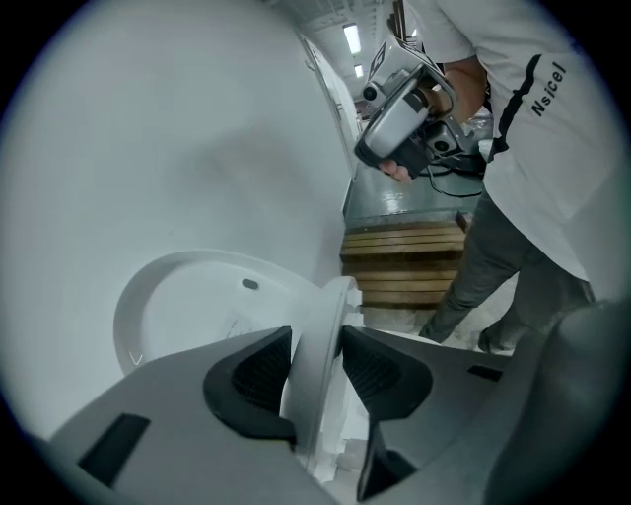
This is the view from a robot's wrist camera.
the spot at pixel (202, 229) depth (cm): 29
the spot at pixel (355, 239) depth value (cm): 127
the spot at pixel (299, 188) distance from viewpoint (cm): 68
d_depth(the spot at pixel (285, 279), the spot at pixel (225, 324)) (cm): 12
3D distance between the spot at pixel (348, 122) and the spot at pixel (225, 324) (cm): 313
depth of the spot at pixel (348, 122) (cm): 209
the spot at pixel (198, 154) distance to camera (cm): 27
